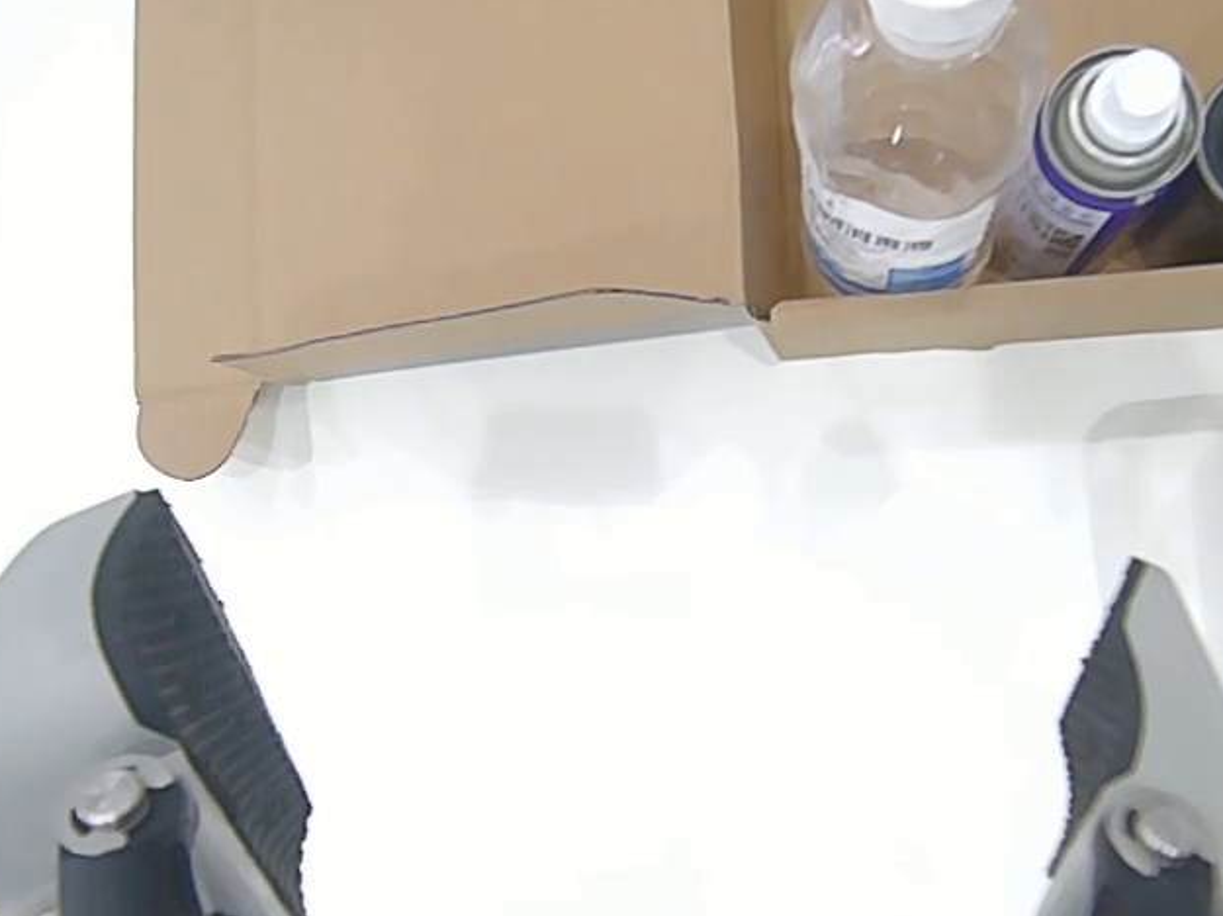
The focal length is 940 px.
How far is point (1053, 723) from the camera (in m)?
0.352
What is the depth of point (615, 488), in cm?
38.1
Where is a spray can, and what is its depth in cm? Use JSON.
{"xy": [1114, 134], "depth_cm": 24.7}
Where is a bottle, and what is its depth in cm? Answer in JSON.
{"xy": [922, 69], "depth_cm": 20.7}
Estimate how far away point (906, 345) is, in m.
0.351
